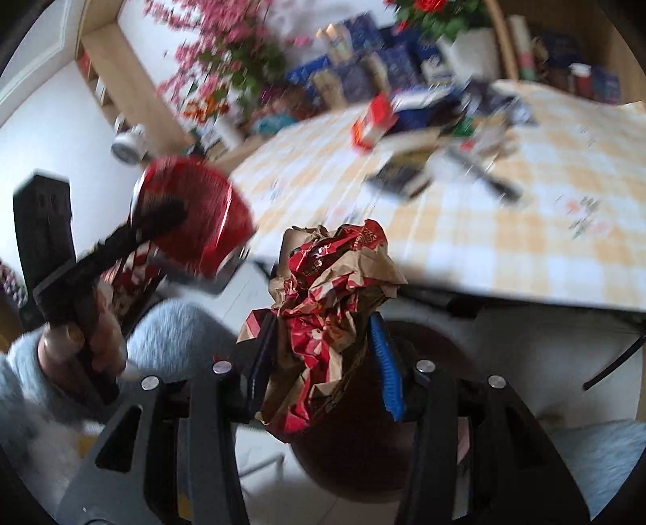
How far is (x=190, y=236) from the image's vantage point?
164 mm

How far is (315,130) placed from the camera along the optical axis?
59.7 centimetres

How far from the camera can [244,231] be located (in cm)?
16.5

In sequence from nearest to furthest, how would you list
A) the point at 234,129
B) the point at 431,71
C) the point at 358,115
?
the point at 358,115 → the point at 431,71 → the point at 234,129

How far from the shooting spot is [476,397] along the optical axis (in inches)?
2.39

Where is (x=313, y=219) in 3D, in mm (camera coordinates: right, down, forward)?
(-13, -48, 306)

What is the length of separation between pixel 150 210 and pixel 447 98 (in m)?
0.38

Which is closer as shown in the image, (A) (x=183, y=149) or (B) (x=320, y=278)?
(B) (x=320, y=278)

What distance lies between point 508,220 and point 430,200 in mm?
86

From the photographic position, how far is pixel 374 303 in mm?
115

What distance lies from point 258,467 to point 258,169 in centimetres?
84.8

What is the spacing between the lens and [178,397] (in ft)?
0.20

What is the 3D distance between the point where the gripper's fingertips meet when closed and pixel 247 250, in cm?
22.7

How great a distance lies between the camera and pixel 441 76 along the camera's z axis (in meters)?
0.62

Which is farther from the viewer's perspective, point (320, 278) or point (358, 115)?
point (358, 115)

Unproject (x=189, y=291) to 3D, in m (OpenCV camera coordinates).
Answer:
(-0.792, 0.193, 1.311)

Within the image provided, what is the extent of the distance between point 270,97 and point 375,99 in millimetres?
907

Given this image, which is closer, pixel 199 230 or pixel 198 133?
pixel 199 230

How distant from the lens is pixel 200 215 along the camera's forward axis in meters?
0.16

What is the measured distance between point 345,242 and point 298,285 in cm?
3.2

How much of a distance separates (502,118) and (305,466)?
0.53 m

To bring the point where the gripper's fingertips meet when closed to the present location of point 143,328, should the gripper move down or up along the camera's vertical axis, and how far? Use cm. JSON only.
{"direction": "down", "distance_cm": 6.5}

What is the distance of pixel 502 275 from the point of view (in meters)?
0.15

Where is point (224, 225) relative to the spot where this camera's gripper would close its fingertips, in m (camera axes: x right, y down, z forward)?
(-0.067, -0.059, 0.028)

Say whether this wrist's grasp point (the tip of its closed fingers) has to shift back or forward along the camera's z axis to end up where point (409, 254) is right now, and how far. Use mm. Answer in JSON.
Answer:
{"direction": "forward", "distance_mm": 78}

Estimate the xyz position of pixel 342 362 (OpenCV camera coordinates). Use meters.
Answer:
(0.008, 0.044, 0.099)

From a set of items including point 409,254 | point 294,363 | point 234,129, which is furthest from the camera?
point 234,129
